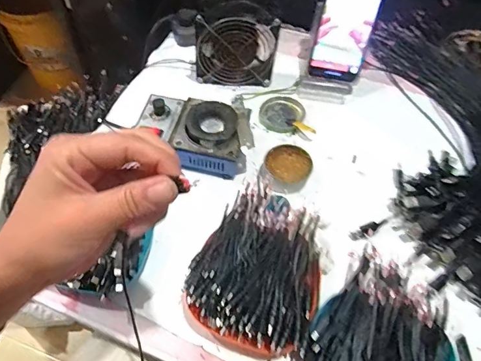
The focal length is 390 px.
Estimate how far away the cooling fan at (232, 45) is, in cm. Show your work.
Edge pixels: (195, 49), (276, 49)
Actual size ≈ 12.0 cm
Apparent size = 276 − 195 = 81 px
Distance = focal length × actual size / apparent size = 390 × 12.0 / 81 = 57.8 cm
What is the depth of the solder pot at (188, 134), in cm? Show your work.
Edge pixels: (136, 124), (241, 149)
Actual size ≈ 14.9 cm
Apparent size = √((241 − 136)² + (149 − 124)²) = 108 px
Distance = focal length × actual size / apparent size = 390 × 14.9 / 108 = 53.8 cm
